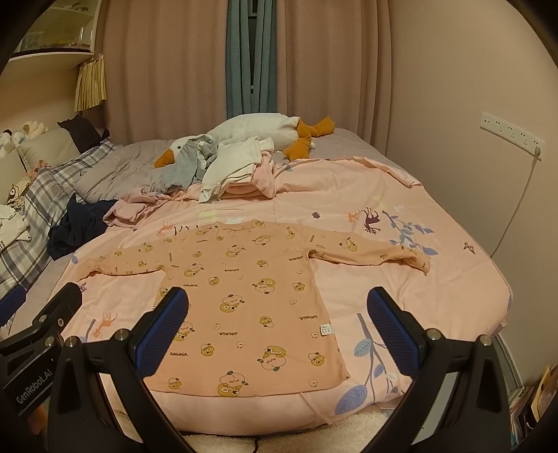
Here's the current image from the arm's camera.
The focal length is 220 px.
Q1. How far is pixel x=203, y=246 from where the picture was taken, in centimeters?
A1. Around 54.6 centimeters

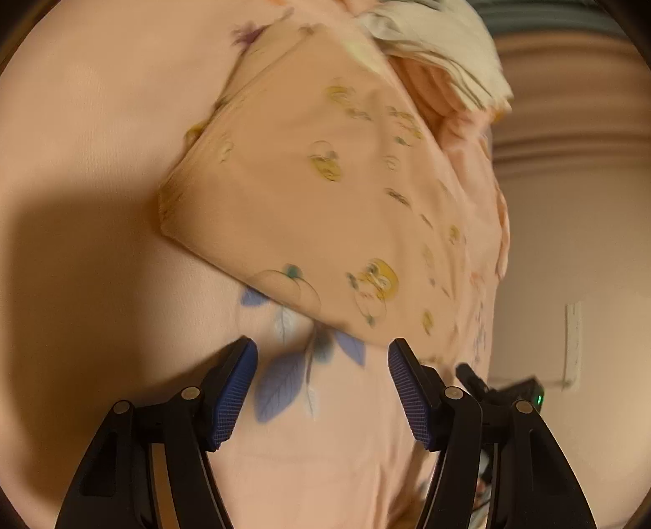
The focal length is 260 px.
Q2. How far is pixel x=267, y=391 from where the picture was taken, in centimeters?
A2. Around 10.6 centimeters

